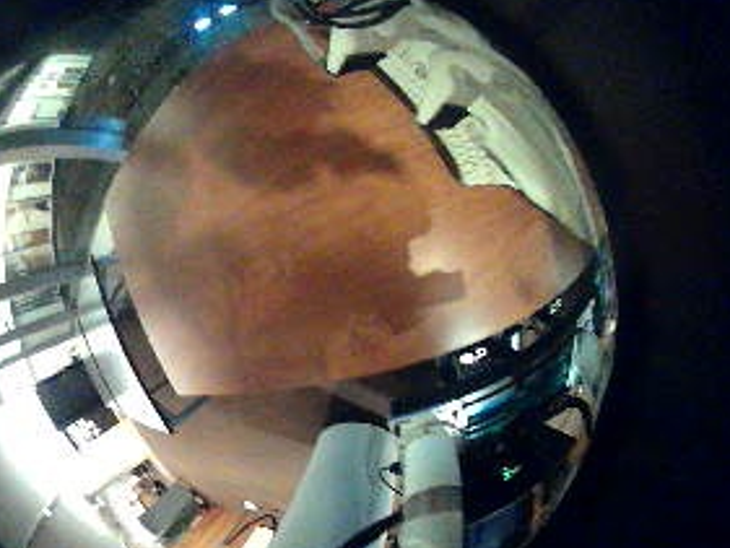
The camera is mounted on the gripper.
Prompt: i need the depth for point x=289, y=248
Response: 8.8 inches

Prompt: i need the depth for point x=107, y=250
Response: 21.0 inches

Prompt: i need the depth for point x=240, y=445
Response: 43.7 inches

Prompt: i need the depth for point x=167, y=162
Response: 7.9 inches

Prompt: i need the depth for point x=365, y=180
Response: 8.5 inches

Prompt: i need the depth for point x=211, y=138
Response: 8.0 inches

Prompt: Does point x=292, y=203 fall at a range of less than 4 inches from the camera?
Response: No

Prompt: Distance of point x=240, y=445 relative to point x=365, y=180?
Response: 85.7 inches

